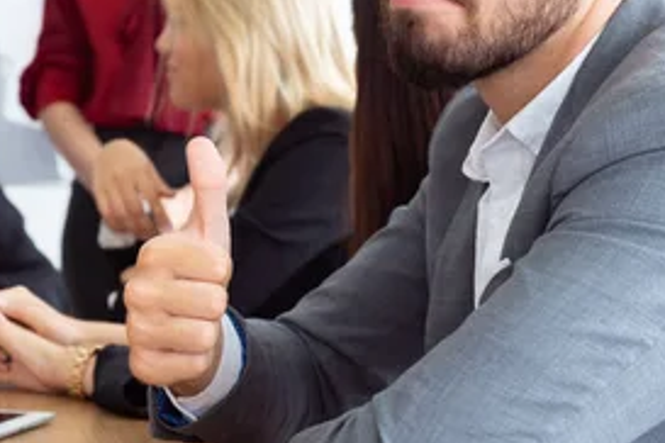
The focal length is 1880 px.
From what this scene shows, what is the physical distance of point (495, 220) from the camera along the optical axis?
1.65 m

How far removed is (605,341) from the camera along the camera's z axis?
4.21ft

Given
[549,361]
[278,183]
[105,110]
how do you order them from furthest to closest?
[105,110] → [278,183] → [549,361]

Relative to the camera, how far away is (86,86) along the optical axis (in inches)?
167

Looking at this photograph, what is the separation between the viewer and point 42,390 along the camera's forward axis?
2.14m

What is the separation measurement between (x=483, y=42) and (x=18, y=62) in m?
3.13

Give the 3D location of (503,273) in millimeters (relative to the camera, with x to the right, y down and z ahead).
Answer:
(131, 40, 1464)

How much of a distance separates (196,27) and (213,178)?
4.84ft

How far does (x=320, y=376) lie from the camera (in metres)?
1.84

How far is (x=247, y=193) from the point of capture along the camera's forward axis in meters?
2.83

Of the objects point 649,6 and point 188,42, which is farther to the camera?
point 188,42

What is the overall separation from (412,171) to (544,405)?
105 centimetres

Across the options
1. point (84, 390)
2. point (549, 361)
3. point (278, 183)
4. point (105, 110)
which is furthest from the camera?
point (105, 110)

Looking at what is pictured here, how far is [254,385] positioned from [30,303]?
592mm

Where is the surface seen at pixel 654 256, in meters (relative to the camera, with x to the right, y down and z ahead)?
(0.22, 0.02, 1.31)

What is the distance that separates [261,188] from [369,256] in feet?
2.85

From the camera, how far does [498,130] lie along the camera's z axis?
171 cm

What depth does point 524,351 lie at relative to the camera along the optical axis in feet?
4.17

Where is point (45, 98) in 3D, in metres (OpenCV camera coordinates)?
(-0.65, -0.28, 4.20)

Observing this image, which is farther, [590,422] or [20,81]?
[20,81]

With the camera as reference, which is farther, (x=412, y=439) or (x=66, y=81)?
(x=66, y=81)

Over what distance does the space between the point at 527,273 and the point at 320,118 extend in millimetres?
1563

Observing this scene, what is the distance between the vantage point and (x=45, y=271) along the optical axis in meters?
3.19
